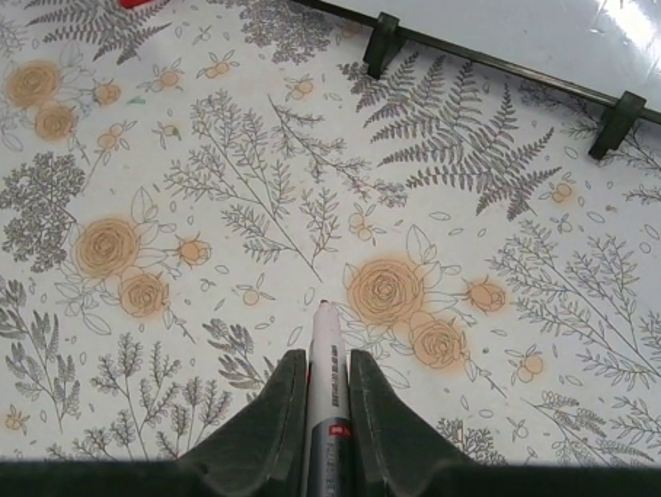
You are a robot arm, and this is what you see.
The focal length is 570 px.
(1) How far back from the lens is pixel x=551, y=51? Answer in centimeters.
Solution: 34.1cm.
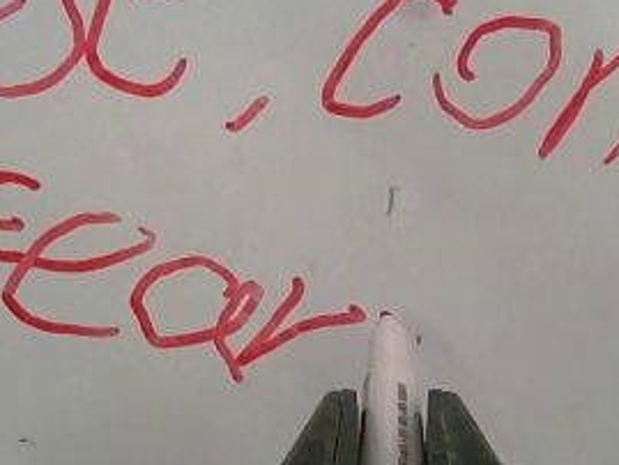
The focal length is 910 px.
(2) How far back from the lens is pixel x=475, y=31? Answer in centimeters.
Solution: 18.6cm.
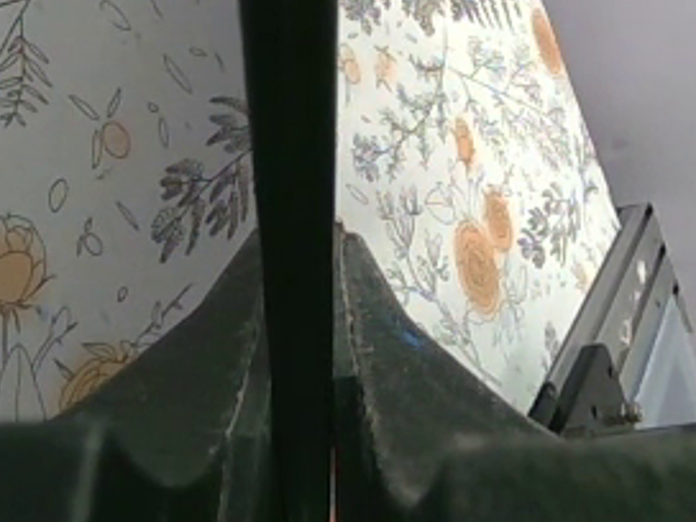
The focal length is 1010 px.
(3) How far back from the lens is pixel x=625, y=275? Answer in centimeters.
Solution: 59.5cm.
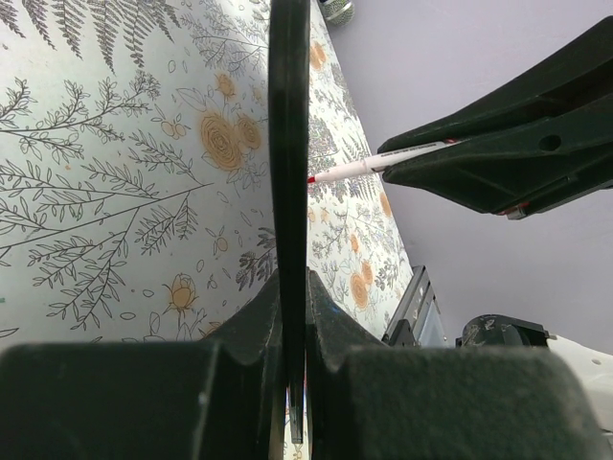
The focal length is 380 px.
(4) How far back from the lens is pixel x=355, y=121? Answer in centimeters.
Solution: 56.9cm.
